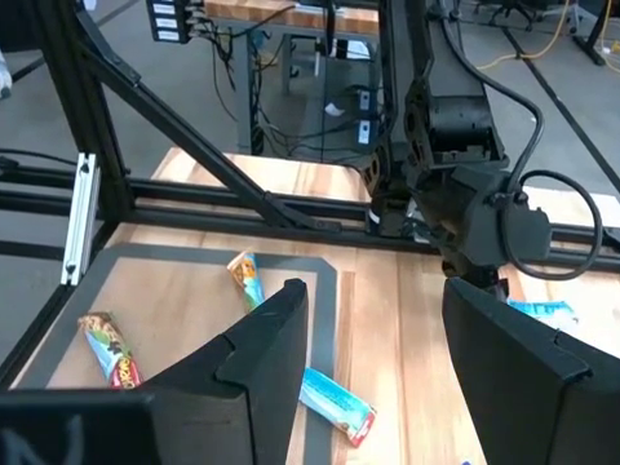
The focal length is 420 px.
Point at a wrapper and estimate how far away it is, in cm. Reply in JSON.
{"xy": [102, 333], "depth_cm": 40.8}
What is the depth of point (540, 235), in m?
0.341
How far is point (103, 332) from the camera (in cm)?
40.9
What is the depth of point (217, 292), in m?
0.491
